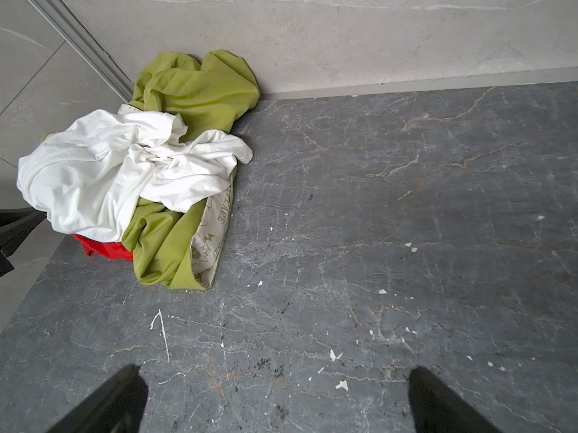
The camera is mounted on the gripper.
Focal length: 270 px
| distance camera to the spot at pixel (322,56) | 0.428 m |
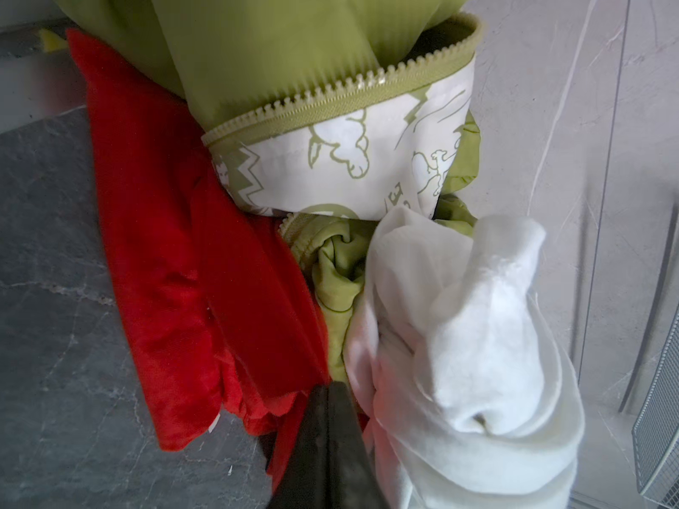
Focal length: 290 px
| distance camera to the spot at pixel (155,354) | 0.124 m |
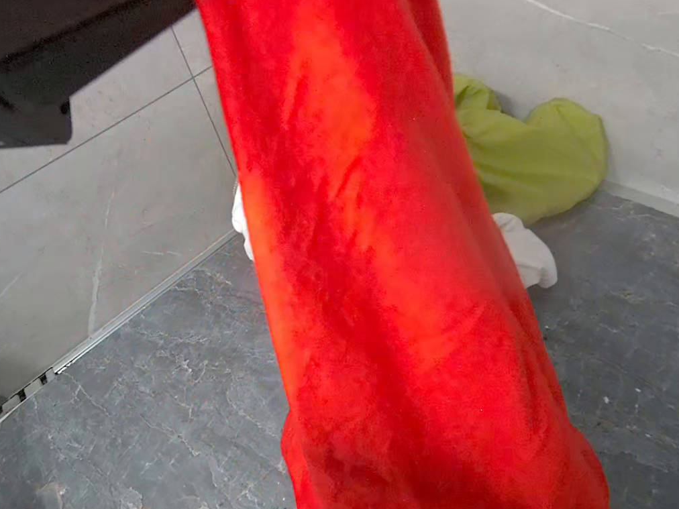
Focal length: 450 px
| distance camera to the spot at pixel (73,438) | 0.475 m |
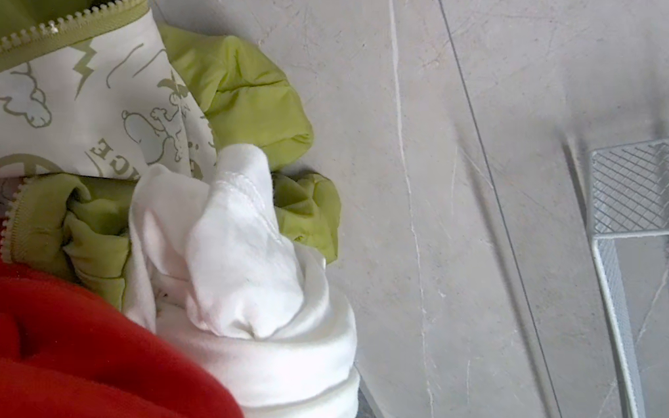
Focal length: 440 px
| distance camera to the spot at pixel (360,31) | 0.403 m |
